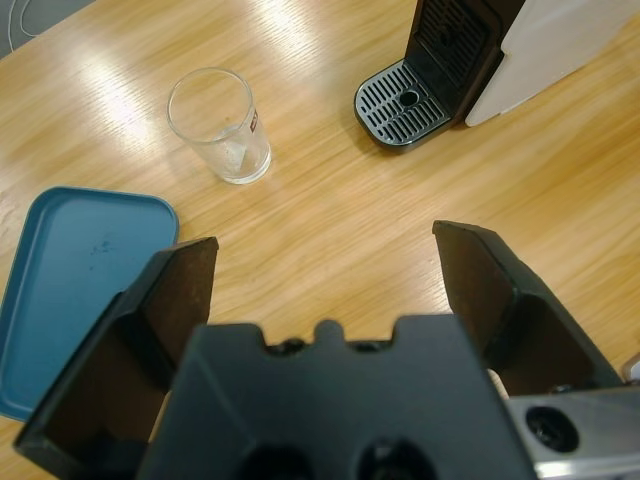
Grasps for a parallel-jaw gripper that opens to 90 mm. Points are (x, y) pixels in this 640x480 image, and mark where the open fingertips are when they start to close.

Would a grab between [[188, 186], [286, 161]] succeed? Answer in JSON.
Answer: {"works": false, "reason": "slips"}

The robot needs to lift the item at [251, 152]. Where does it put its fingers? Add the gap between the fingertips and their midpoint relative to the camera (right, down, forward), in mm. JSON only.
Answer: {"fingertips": [[176, 148], [262, 97]], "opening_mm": 90, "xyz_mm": [-97, -123, 269]}

